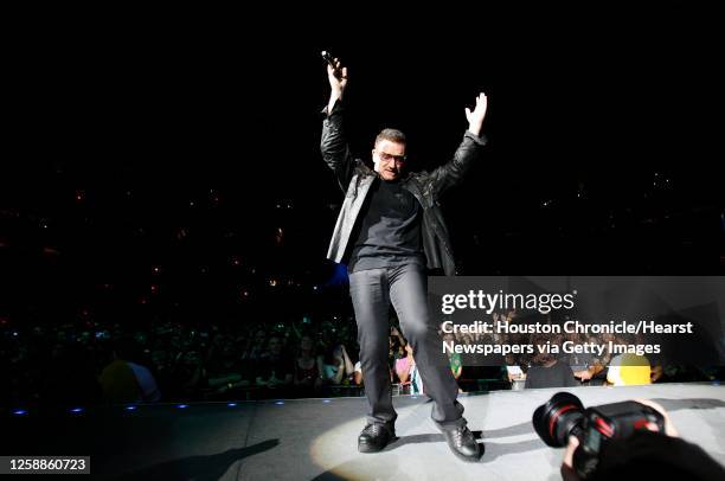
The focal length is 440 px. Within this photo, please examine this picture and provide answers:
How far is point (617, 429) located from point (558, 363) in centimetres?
399

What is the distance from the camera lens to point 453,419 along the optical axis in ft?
7.09

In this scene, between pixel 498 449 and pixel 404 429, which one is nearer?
pixel 498 449

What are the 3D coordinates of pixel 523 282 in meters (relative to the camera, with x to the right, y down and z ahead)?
(6.59, 1.73, 17.89)

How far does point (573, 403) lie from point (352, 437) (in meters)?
1.38

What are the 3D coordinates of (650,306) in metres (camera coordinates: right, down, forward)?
(6.58, 1.50, 9.94)

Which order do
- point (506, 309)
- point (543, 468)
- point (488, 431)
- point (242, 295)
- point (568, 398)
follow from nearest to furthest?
point (568, 398)
point (543, 468)
point (488, 431)
point (506, 309)
point (242, 295)

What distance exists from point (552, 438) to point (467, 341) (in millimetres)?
6901

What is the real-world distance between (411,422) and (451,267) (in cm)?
98

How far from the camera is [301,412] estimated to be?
9.66ft

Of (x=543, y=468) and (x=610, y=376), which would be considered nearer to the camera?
(x=543, y=468)

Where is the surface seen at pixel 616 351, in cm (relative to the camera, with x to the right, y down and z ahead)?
(413, 180, 708)

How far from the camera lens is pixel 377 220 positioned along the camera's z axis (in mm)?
2508

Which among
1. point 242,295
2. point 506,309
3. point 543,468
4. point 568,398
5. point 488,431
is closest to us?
point 568,398

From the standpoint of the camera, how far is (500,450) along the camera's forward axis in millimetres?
2102

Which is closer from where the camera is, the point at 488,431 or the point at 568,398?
the point at 568,398

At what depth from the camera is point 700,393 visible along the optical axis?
310 cm

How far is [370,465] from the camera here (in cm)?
197

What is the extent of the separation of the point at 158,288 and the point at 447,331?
18.5 m

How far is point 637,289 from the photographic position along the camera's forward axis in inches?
426

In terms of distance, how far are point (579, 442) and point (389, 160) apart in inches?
68.7

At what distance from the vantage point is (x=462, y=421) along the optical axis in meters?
2.16

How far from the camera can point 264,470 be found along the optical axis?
1.94 m
